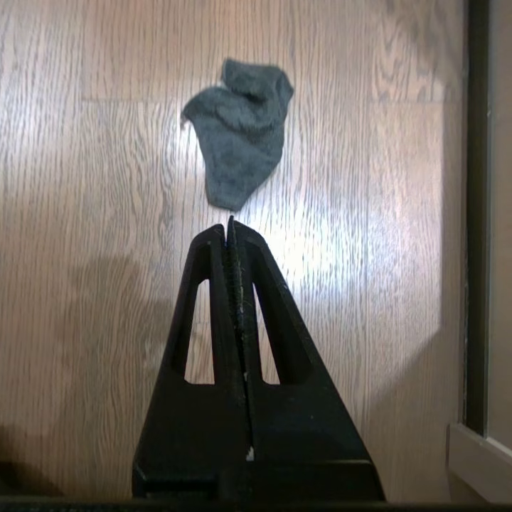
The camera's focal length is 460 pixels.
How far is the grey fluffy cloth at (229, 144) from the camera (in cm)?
56.4
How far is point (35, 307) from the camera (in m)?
0.61
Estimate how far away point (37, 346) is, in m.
0.61
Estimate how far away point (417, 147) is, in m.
0.60
